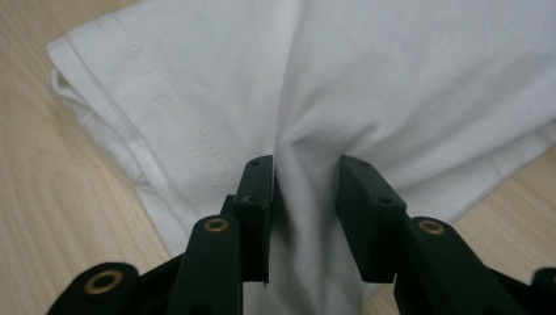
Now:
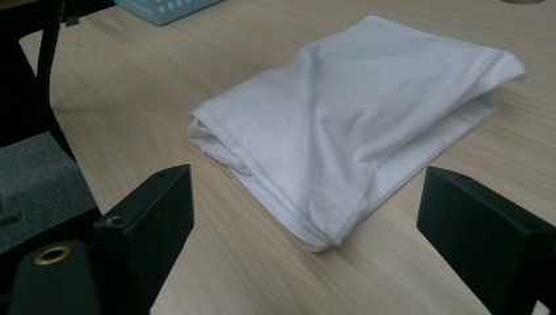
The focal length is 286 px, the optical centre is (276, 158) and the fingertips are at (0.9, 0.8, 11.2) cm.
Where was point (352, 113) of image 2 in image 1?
[357, 123]
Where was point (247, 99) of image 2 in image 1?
[164, 38]
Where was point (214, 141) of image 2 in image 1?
[97, 118]
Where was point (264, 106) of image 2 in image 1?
[196, 63]
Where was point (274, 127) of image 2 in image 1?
[212, 115]
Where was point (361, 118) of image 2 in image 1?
[371, 135]
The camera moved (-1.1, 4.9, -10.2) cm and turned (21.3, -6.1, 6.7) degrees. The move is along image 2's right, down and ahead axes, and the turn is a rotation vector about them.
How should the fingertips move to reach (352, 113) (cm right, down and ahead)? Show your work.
Same point in image 1: (357, 123)
Lens distortion: small
Without the rotation = (357, 123) rotated by (-21.3, 6.1, -6.7) degrees = (395, 220)
Shift in y = 220 - 113 = 107 px
Pixels from centre = 220 - 158 = 62 px
Depth = (focal length * move down - pixels from centre * move ahead) / shift = (286 * 4.9 - 62 * (-10.2)) / 107 = (1401.4 - (-632.4)) / 107 = 2033.8 / 107 = 19.0 cm
Right of the camera = (x - centre x) * depth / focal length = (352 - 276) * 19.0 / 286 = 5.0 cm
Down from the camera = (y - centre y) * depth / focal length = (113 - 158) * 19.0 / 286 = -3.0 cm
From the fingertips = (right, down, depth) - fingertips = (5.0, -3.0, 19.0) - (0.9, 0.8, 11.2) = (4.1, -3.8, 7.8) cm
Would the fingertips close on that exact spot? no
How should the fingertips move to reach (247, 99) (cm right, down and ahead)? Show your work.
Same point in image 1: (164, 38)
Lens distortion: small
Without the rotation = (164, 38) rotated by (-21.3, 6.1, -6.7) degrees = (199, 163)
Shift in y = 163 - 99 = 64 px
Pixels from centre = 163 - 158 = 5 px
Depth = (focal length * move down - pixels from centre * move ahead) / shift = (286 * 4.9 - 5 * (-10.2)) / 64 = (1401.4 - (-51)) / 64 = 1452.4 / 64 = 22.7 cm
Right of the camera ≈ -2.4 cm
Down from the camera ≈ -4.8 cm
From the fingertips = (right, down, depth) - fingertips = (-2.4, -4.8, 22.7) - (0.9, 0.8, 11.2) = (-3.3, -5.6, 11.5) cm
Would the fingertips close on that exact spot? no
